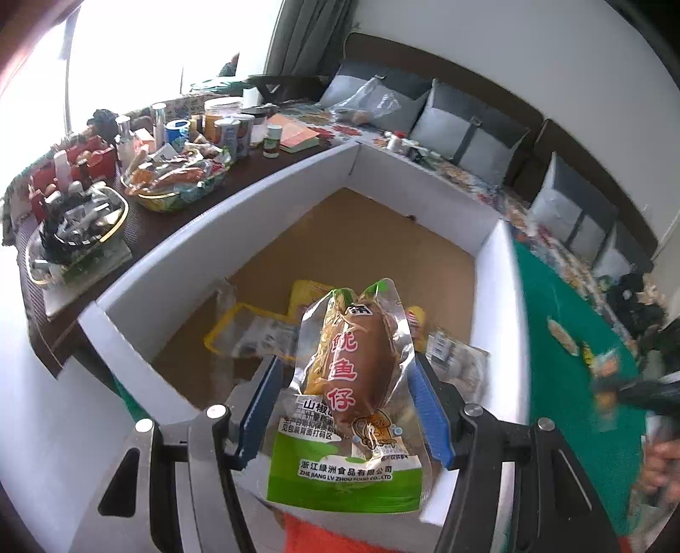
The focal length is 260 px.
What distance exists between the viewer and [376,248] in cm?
38.9

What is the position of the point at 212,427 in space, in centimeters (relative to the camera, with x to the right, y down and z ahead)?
(-3.8, 4.0, 6.3)

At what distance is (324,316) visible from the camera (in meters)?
0.14

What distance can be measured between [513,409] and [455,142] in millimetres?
1336

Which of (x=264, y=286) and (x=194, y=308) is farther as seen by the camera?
(x=264, y=286)

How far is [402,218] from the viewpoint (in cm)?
47.1

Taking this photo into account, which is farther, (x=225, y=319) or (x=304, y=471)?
(x=225, y=319)

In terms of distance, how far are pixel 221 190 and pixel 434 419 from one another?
57.3cm

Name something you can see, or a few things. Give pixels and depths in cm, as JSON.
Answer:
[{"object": "white-walled cardboard box", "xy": [271, 182], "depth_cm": 26.6}, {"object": "snack basket", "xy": [174, 178], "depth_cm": 38.4}, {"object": "brown squid snack", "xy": [353, 374], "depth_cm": 10.1}]

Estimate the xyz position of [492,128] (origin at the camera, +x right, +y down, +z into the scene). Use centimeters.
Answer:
(76.5, -84.6, 99.6)

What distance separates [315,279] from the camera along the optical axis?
0.32 metres

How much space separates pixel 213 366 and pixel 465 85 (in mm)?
1644

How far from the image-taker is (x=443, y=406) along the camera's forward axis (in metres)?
0.08

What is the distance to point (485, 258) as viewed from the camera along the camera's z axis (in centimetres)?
40.5

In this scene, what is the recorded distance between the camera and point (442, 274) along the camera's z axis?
394mm

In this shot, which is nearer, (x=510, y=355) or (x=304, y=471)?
(x=304, y=471)

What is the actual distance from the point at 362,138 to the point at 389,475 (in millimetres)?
1193

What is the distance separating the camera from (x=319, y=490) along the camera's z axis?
75mm
